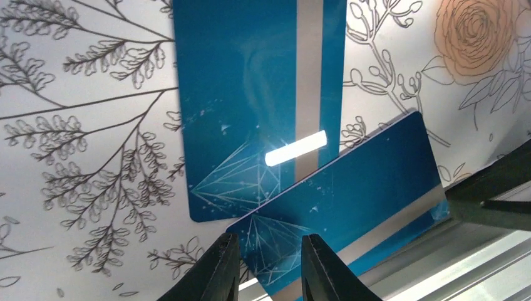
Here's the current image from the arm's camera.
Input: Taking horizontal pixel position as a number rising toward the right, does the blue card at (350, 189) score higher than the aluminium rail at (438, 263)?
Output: No
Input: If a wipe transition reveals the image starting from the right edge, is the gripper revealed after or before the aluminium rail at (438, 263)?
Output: After
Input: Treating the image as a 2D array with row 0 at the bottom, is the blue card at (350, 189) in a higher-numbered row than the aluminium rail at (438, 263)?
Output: Yes
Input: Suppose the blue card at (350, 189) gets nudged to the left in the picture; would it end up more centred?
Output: Yes
